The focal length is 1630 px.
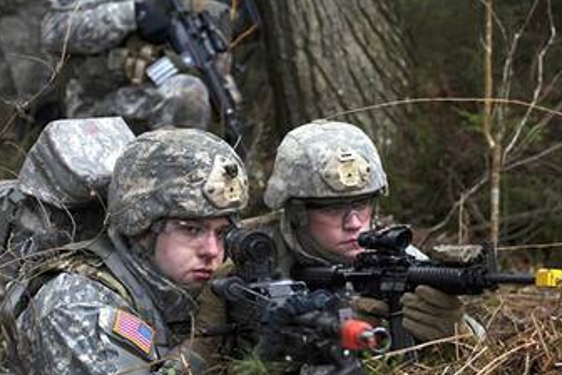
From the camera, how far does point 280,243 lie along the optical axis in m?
6.06

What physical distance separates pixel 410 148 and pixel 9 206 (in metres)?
2.94

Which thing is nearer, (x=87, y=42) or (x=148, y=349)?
(x=148, y=349)

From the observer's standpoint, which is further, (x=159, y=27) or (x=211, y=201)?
(x=159, y=27)

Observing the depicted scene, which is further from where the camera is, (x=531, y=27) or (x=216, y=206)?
(x=531, y=27)

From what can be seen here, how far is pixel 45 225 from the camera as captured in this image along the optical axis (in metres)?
6.01

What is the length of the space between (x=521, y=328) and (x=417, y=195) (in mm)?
2629

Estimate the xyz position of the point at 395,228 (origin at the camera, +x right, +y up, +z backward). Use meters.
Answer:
(0.37, -0.13, -5.37)

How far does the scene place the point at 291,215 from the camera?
19.9 ft

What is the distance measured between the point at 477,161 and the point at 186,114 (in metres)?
1.57

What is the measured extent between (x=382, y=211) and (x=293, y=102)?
0.75 metres

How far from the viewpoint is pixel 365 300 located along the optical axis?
5369 mm

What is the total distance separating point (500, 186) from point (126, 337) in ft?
11.2

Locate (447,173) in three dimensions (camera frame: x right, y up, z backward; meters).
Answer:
(0.86, 0.07, -8.54)

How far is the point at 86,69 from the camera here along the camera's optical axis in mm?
9145

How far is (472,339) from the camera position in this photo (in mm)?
5575

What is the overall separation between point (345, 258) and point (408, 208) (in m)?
2.57

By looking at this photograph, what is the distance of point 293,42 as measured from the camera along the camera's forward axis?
28.0ft

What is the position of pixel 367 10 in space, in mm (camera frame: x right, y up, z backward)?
(454, 931, -8609)

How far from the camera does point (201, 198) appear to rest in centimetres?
540

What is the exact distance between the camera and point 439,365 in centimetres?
541
